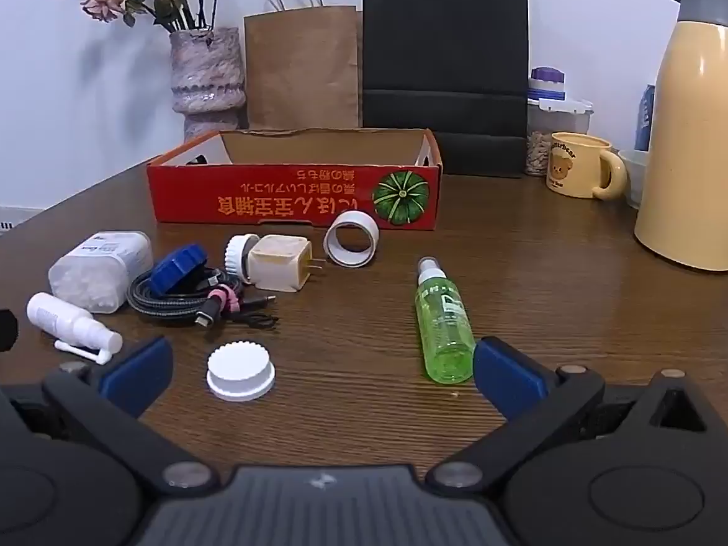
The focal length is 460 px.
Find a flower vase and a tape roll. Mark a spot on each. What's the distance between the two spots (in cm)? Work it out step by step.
Flower vase: at (207, 66), depth ≈ 72.5 cm
Tape roll: at (339, 254), depth ≈ 41.3 cm
Gap in the image plane ≈ 36.3 cm
Depth gap = 72.5 - 41.3 = 31.2 cm
Straight-line distance = sqrt(gap in the image plane^2 + depth gap^2) = sqrt(36.3^2 + 31.2^2) = 47.9 cm
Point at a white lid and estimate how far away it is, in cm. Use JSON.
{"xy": [238, 368], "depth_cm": 25.8}
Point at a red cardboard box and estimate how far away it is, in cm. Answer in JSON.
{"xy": [297, 175], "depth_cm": 47.8}
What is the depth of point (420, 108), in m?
0.676
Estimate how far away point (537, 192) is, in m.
0.603
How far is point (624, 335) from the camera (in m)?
0.285
